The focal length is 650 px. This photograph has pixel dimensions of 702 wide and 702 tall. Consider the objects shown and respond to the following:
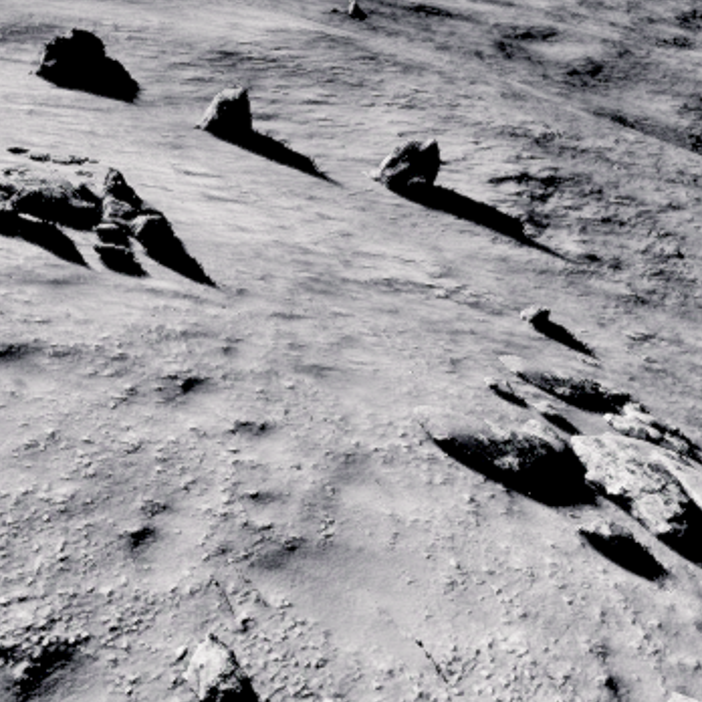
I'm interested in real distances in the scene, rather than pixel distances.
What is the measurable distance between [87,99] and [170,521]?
1191 inches

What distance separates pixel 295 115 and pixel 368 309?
25.7 meters

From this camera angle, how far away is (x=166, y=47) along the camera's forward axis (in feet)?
143

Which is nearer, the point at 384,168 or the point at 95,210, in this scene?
the point at 95,210

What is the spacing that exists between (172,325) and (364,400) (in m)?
2.99

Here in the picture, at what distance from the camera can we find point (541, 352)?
15558 millimetres

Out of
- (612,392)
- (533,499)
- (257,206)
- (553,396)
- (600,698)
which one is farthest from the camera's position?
(257,206)

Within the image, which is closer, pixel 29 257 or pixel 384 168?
pixel 29 257

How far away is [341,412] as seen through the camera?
341 inches

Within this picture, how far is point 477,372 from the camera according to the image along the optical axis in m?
12.4

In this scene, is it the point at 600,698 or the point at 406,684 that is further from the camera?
the point at 600,698

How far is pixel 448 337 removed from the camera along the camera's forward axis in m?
13.8

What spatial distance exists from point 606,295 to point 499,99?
34563 millimetres

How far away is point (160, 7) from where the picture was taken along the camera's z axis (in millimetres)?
55115

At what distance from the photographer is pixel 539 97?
6778cm

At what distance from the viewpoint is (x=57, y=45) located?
3280cm

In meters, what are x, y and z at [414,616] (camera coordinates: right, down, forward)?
(0.49, 2.26, 5.68)

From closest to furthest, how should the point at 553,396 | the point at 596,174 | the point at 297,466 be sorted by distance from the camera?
the point at 297,466 < the point at 553,396 < the point at 596,174

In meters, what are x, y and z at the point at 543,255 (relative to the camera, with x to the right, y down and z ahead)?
(7.03, -3.65, 26.06)

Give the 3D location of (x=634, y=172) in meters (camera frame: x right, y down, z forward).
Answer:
(16.94, -11.04, 43.19)

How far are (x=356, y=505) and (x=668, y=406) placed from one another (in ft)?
35.3

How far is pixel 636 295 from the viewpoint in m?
24.7

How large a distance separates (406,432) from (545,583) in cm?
266
